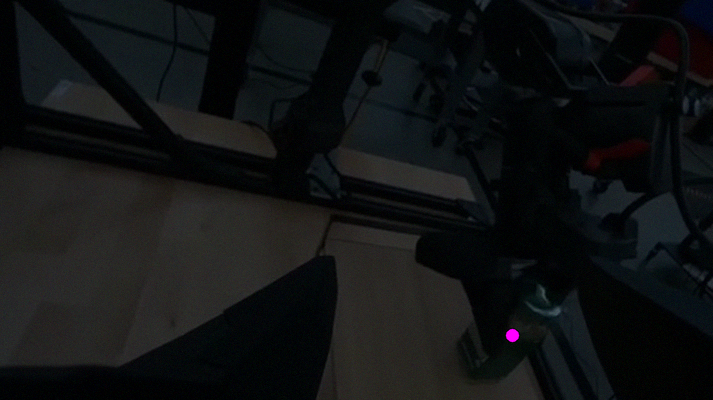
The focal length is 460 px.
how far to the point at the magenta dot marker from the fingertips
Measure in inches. 12.0 inches.
